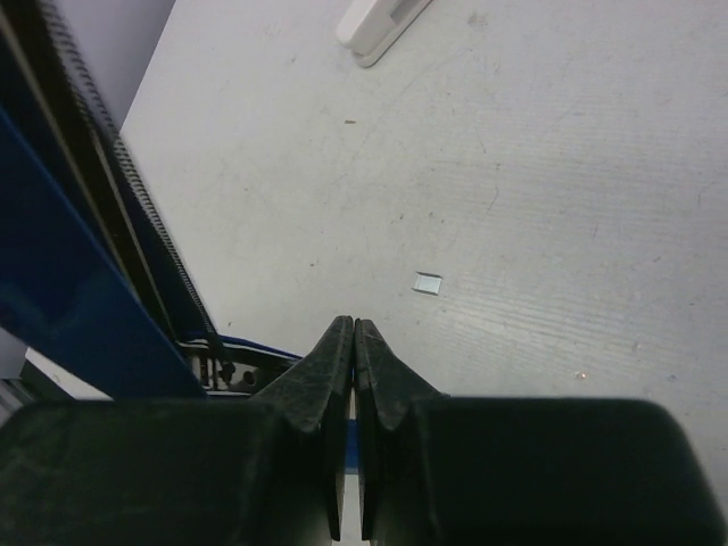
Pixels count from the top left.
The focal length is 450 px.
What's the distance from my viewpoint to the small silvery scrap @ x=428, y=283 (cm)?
31.1 centimetres
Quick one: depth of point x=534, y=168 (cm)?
29.6 centimetres
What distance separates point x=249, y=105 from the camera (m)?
0.476 metres
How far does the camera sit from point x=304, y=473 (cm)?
4.9 centimetres
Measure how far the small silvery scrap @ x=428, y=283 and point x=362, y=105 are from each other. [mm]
180 millimetres
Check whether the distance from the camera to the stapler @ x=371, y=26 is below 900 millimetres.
yes
